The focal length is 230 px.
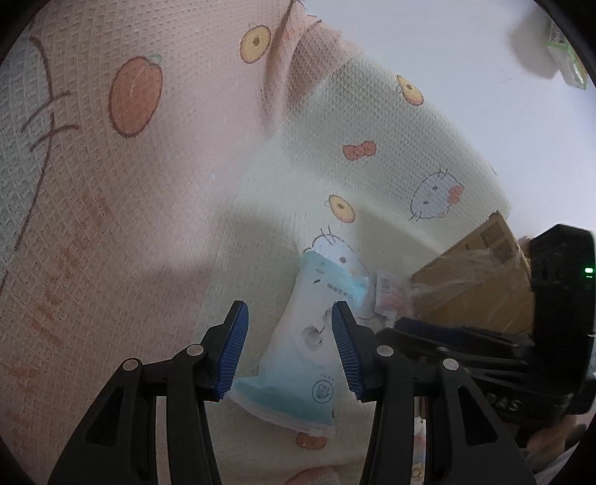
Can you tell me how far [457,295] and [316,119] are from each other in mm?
356

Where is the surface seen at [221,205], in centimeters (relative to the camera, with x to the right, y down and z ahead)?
(-9.2, -5.6, 28.0)

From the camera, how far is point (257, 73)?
273 mm

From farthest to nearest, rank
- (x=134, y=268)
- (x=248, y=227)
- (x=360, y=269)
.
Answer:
(x=360, y=269) > (x=248, y=227) > (x=134, y=268)

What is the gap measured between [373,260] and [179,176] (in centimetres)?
30.6

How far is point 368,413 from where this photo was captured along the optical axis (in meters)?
0.21

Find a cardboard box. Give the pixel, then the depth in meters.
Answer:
[481,287], 0.227 meters

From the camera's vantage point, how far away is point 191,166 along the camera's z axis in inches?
9.06

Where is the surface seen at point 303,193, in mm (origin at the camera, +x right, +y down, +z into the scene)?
(16, -91, 374)

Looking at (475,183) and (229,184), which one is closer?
(229,184)

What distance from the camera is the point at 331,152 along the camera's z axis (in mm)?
385

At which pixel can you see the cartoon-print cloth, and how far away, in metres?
(149, 209), 0.181 metres

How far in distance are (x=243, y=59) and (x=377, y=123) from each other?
23.9 centimetres

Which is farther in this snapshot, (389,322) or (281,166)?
(281,166)

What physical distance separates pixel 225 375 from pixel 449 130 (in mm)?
468

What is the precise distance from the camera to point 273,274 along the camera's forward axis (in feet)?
0.88

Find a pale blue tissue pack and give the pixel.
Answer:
(311,343)

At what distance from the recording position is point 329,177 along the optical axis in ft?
1.38

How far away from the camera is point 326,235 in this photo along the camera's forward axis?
0.34 meters

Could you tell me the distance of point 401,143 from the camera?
0.35 metres

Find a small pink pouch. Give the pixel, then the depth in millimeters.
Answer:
(389, 293), 321 millimeters
